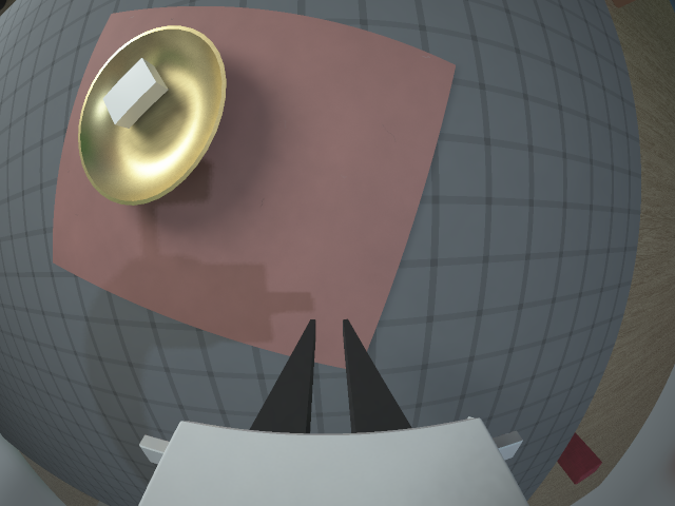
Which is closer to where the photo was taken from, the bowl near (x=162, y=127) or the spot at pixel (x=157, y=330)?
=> the bowl near (x=162, y=127)
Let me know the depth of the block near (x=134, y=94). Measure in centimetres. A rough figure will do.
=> 14 cm
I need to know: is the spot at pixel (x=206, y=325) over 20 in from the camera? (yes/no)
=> no
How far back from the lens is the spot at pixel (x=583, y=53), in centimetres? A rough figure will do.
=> 17 cm
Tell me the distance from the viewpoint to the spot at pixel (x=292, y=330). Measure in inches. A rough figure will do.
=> 8 in
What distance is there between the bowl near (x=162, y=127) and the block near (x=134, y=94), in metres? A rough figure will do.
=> 0.04 m
